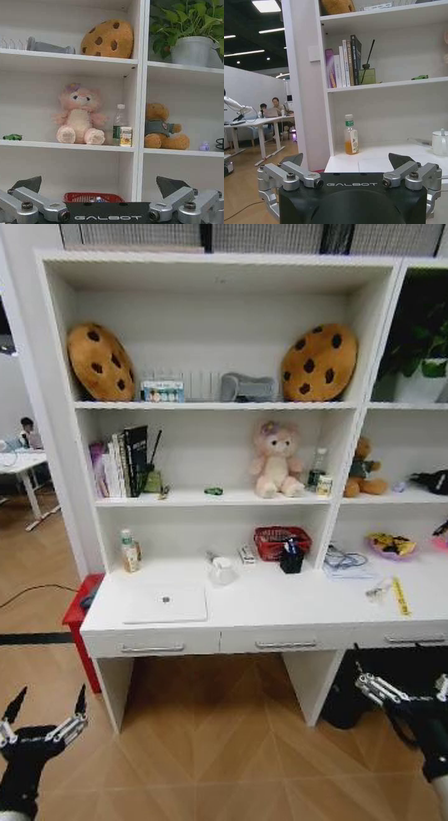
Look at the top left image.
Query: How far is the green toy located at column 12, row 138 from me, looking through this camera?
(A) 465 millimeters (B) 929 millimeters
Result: (B) 929 millimeters
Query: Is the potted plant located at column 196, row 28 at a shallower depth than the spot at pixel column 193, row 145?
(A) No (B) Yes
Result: (B) Yes
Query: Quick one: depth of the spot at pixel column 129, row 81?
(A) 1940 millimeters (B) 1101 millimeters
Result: (B) 1101 millimeters
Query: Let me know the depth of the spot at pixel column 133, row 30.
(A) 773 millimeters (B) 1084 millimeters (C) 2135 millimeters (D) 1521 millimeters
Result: (B) 1084 millimeters
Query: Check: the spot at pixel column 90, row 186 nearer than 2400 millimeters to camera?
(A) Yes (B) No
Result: (A) Yes
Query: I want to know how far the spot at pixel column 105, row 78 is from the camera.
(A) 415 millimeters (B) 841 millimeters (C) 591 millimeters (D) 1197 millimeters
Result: (D) 1197 millimeters
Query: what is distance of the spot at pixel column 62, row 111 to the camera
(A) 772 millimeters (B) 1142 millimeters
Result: (B) 1142 millimeters
